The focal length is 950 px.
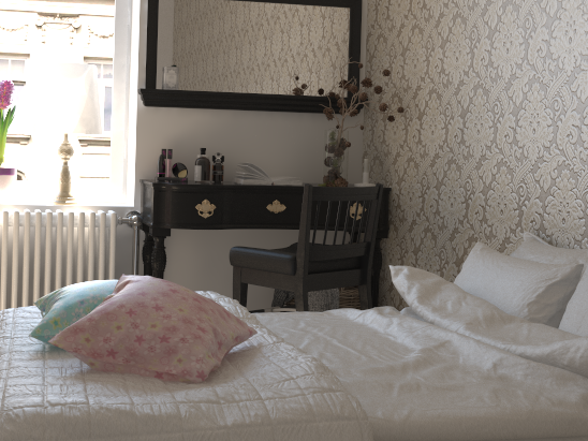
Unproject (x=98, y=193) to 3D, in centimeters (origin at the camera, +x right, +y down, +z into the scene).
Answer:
(-95, -13, 454)

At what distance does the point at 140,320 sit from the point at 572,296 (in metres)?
1.19

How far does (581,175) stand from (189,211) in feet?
5.42

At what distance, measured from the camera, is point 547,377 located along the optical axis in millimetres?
2145

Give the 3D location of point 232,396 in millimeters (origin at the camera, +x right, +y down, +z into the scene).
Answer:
(-118, 331, 1809)

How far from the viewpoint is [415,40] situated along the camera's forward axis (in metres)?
4.14

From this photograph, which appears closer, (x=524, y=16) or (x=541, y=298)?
(x=541, y=298)

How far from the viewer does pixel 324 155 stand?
4.40 metres

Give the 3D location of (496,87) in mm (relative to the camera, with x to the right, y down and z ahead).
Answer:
(732, -487, 3519)

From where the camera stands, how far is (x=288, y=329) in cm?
269

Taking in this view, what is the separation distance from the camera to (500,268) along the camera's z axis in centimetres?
290

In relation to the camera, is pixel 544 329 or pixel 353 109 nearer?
pixel 544 329

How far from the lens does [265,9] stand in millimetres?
4480

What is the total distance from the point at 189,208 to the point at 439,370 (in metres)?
1.99

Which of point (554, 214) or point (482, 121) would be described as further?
point (482, 121)

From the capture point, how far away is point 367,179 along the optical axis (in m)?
4.39

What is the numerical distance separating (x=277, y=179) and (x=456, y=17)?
1.08 metres

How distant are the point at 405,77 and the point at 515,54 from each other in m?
0.89

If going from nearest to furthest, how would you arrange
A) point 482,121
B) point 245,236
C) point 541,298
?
point 541,298, point 482,121, point 245,236

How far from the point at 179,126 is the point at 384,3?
112cm

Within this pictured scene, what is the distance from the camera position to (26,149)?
4427 mm

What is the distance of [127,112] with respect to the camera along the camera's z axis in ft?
15.0

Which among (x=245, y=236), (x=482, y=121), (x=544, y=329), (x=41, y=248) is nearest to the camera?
(x=544, y=329)
